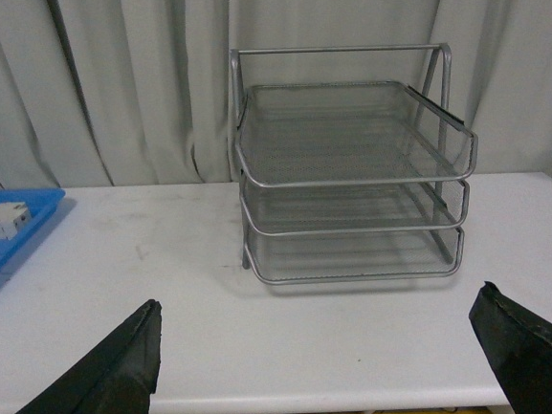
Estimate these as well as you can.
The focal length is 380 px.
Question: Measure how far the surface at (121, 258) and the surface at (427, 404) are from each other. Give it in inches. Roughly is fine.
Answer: approximately 17 inches

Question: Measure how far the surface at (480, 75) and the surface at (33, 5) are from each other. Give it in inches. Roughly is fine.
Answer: approximately 29 inches

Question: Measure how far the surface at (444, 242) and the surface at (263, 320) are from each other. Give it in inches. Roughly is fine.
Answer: approximately 11 inches

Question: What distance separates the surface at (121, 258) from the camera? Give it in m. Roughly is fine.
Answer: approximately 0.56 metres

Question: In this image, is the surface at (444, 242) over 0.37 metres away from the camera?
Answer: yes

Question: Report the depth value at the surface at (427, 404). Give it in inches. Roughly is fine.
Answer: approximately 14 inches

